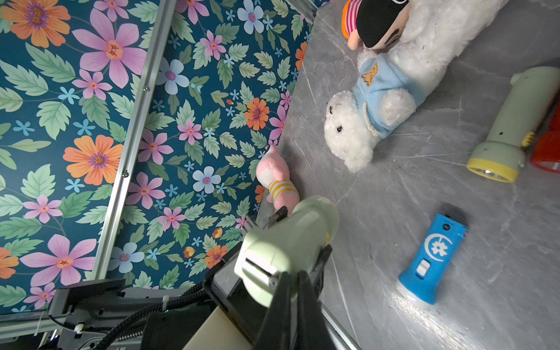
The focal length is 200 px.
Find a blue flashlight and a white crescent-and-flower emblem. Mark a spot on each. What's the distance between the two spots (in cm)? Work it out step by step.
Blue flashlight: at (424, 281), depth ≈ 25.4 cm
White crescent-and-flower emblem: at (438, 246), depth ≈ 25.5 cm
Difference across the image ≈ 4.7 cm
Depth difference = 25.5 − 25.4 = 0.1 cm
Total distance = √(difference across the image² + depth difference²) = √(4.7² + 0.1²) = 4.7 cm
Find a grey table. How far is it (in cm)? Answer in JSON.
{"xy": [439, 327], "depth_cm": 26.4}
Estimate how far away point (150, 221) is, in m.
0.561
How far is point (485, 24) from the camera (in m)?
0.226
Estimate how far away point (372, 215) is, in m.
0.363
